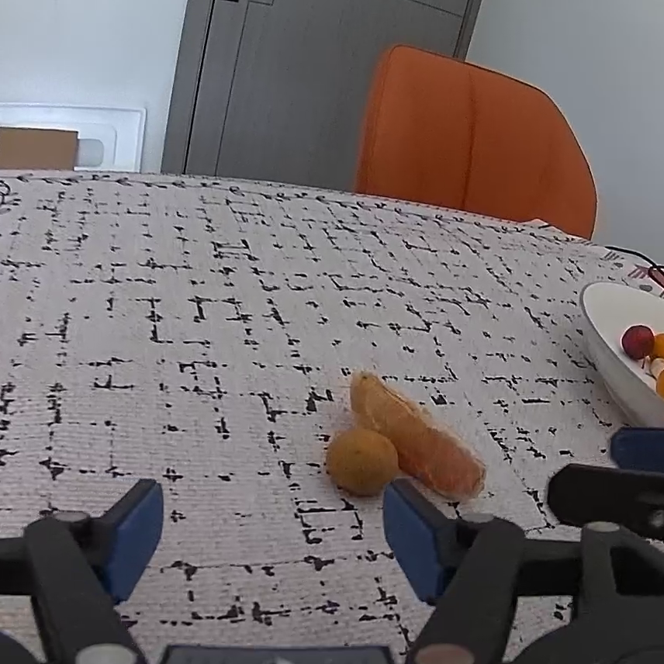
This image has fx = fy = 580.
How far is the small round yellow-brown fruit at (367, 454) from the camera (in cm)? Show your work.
Actual size ≈ 2.5 cm
Edge pixels: (337, 485), (384, 438)
Size in the image = √((384 − 337)² + (485 − 438)²) = 66 px
Depth = focal length × actual size / size in the image = 580 × 2.5 / 66 = 22.0 cm
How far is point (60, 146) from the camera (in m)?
1.465
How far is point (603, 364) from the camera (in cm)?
30.1
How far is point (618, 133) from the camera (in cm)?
107.6
